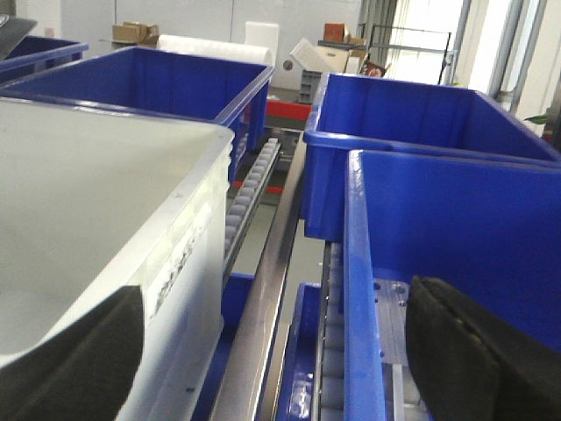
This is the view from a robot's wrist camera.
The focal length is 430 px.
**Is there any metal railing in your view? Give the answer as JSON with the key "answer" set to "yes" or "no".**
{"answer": "yes"}

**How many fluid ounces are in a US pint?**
A US pint holds 16 US fluid ounces.

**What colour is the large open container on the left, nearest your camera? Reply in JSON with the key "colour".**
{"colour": "white"}

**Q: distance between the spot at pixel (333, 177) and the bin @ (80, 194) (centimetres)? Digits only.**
35

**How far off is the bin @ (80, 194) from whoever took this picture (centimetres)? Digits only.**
44

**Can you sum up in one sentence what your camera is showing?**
Several open plastic bins, one whitish and the others blue, stand around metal rails and rollers, with the dark ends of a gripper at the bottom of the view.

